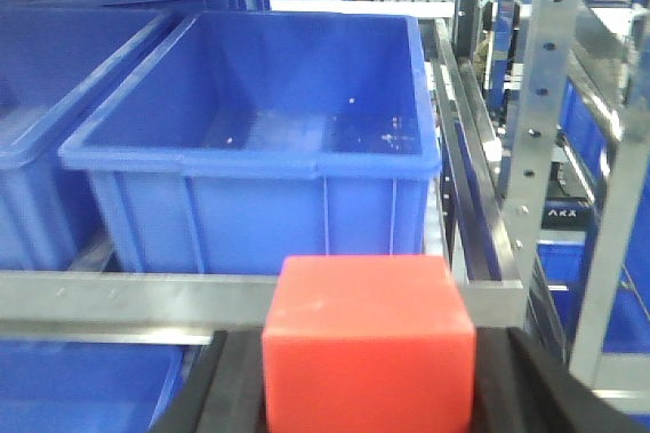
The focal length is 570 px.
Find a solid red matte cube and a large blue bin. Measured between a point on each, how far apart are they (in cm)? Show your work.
Solid red matte cube: at (369, 335), depth ≈ 8.6 cm
Large blue bin: at (270, 136), depth ≈ 91.1 cm
Offset in the image plane ≈ 21.0 cm
Depth offset = 91.1 − 8.6 = 82.5 cm
Total distance = √(offset in the image plane² + depth offset²) = √(21.0² + 82.5²) = 85.1 cm
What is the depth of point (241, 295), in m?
0.622
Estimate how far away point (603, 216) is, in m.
0.697
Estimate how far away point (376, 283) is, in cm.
10.1
